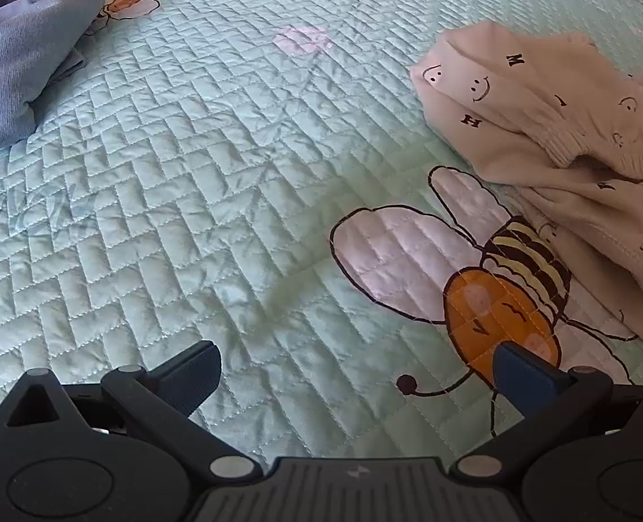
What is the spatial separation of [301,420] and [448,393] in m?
0.062

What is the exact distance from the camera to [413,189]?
0.747ft

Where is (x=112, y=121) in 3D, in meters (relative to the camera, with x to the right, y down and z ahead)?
(-0.147, -0.094, 0.255)

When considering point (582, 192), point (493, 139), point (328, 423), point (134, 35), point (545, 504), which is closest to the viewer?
point (545, 504)

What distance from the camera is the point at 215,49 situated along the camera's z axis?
0.306 meters

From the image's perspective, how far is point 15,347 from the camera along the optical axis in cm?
16.4

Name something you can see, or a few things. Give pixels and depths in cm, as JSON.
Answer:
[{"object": "mint quilted bedspread", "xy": [217, 148], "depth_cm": 24.1}, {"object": "printed bee", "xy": [498, 295], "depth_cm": 19.1}]

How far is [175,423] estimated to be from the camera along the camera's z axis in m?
0.075

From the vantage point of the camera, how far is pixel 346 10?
351mm

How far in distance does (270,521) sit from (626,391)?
3.31 inches

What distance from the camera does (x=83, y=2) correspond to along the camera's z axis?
283 mm

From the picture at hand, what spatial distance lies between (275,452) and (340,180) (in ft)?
0.478

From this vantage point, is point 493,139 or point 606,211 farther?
point 493,139

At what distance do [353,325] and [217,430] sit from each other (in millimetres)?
73

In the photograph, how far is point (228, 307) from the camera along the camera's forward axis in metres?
0.185

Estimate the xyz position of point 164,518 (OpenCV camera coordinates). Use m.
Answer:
(-0.023, 0.036, 0.048)

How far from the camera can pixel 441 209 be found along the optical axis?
0.219 m

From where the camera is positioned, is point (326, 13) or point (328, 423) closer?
point (328, 423)
